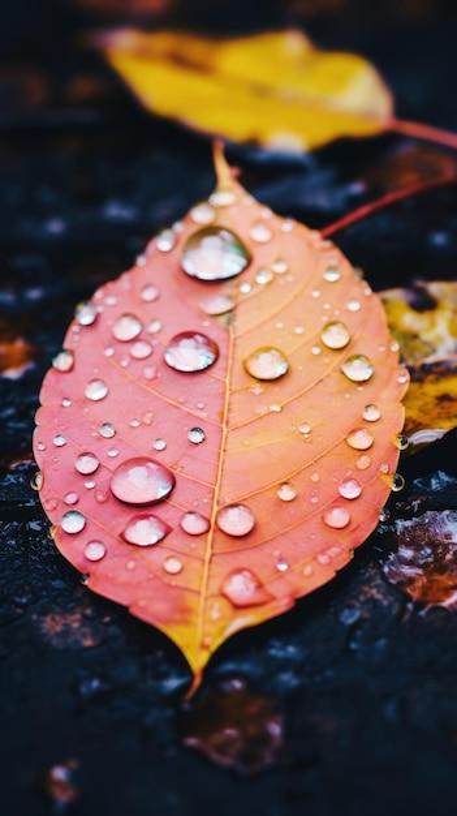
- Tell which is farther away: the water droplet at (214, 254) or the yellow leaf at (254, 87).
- the yellow leaf
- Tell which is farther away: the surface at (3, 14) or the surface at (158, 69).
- the surface at (3, 14)
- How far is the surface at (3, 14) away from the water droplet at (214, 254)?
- approximately 9.2 cm
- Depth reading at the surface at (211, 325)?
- approximately 11.7 cm
